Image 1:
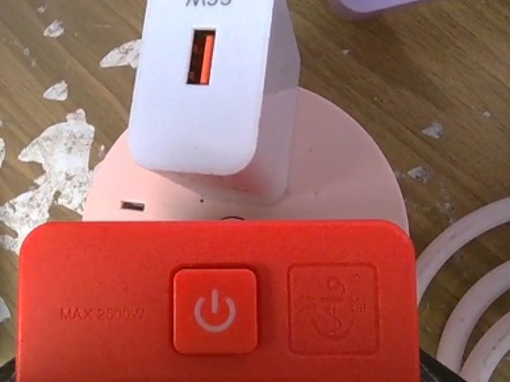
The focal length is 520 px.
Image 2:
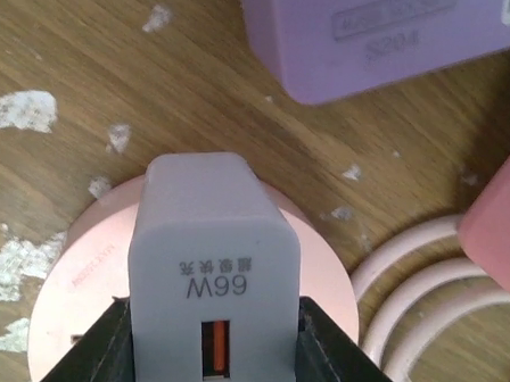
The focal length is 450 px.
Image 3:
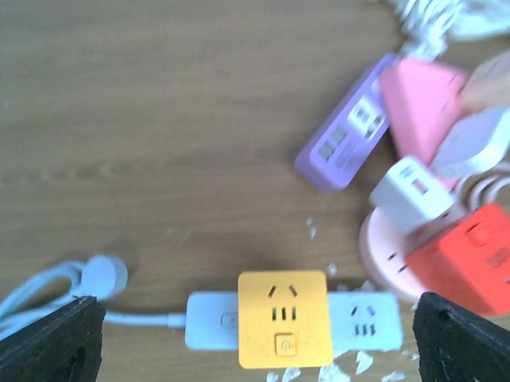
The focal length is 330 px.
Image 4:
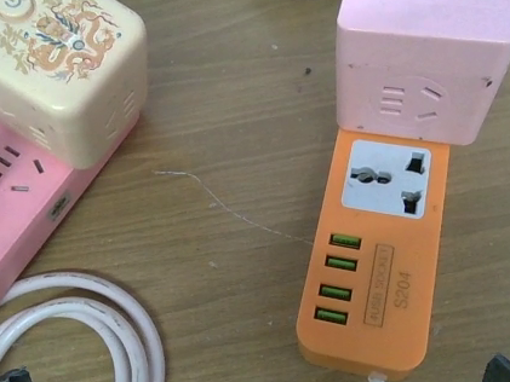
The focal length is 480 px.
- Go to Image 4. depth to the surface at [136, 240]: 240 mm.
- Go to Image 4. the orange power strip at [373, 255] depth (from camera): 186 mm.
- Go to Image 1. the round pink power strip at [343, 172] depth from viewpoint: 149 mm.
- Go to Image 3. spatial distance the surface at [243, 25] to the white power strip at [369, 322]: 374 mm.
